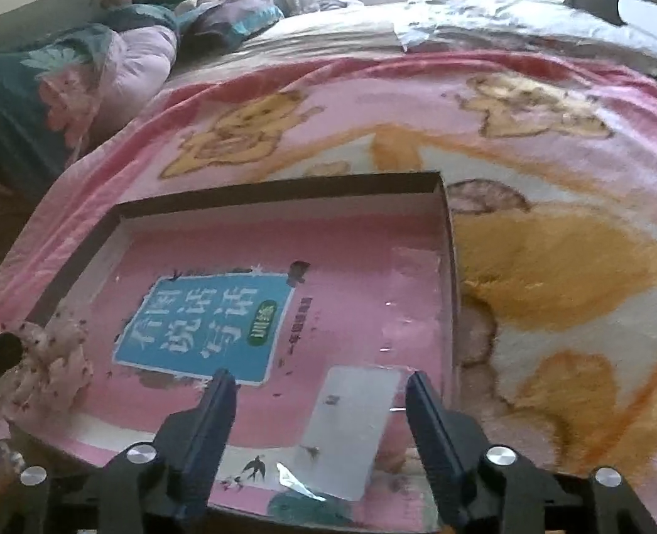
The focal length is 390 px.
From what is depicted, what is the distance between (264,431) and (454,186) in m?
0.24

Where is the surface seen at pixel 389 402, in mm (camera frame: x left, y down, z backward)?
(-28, 61, -166)

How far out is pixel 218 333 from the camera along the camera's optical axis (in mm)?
233

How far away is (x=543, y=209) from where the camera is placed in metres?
0.27

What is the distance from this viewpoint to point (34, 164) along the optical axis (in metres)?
0.42

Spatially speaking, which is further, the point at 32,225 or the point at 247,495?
the point at 32,225

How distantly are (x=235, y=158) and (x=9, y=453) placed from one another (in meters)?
0.37

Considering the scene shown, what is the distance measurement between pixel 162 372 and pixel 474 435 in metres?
0.20

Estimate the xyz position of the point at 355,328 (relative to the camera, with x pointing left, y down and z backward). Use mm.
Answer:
(-15, 35, -217)

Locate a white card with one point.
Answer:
(356, 431)

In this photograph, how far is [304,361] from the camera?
20.7cm

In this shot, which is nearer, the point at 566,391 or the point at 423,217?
the point at 566,391

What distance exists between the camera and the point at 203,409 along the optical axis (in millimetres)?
92

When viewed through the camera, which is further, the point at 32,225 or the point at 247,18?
the point at 247,18

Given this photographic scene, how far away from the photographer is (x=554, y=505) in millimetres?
60

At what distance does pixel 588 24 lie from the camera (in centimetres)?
78.4

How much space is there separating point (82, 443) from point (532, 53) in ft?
2.42

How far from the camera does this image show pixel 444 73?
1.662ft
